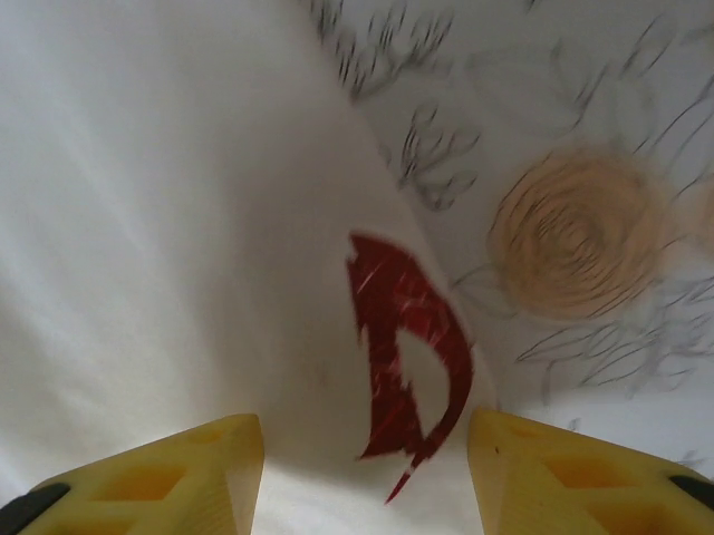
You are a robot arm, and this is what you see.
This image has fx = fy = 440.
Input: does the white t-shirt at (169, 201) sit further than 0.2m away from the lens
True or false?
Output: false
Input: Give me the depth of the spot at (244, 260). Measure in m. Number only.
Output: 0.097
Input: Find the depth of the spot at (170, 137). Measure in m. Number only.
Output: 0.091
